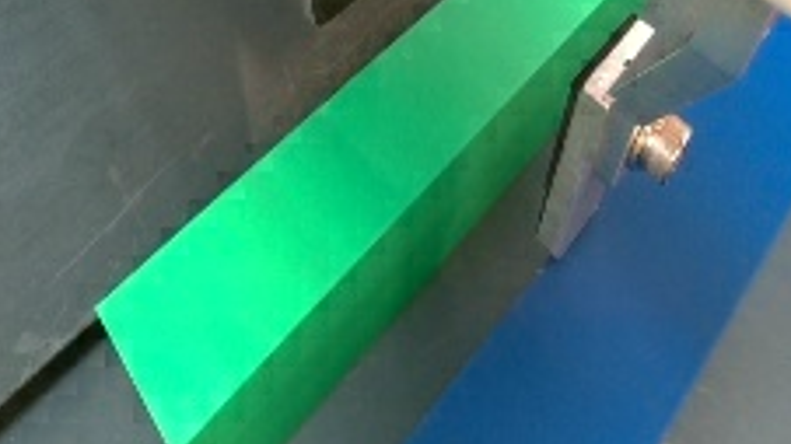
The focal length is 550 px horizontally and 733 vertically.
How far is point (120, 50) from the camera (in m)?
0.16
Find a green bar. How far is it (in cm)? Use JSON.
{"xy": [232, 333], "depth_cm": 12.4}
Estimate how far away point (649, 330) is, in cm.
12.3
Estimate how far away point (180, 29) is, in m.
0.17
